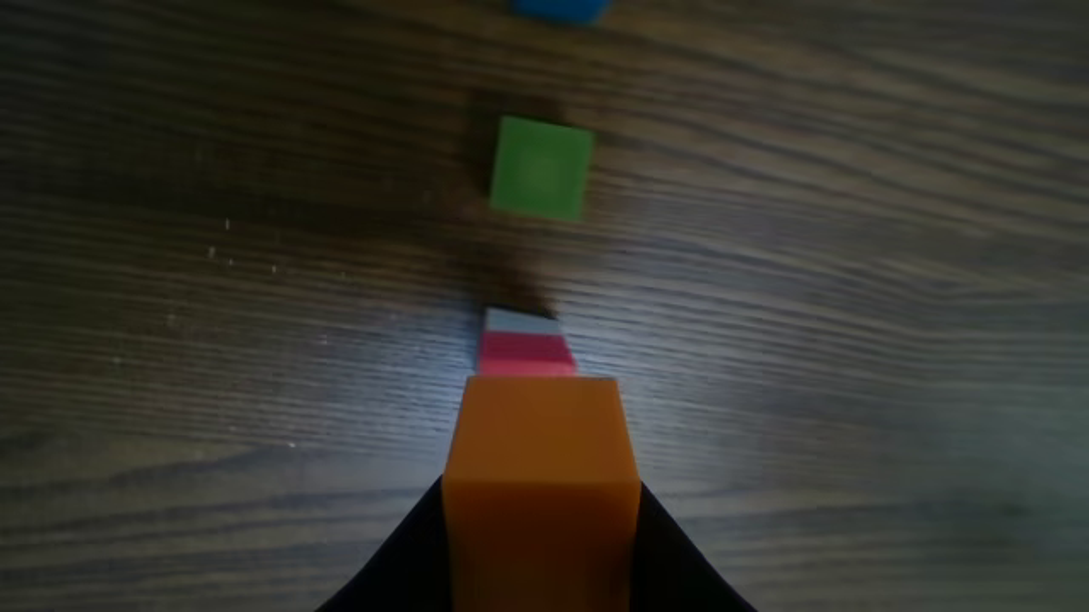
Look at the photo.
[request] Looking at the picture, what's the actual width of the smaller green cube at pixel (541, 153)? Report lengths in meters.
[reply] 0.026 meters
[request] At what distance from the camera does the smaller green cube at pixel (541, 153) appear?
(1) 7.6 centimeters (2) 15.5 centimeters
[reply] 2
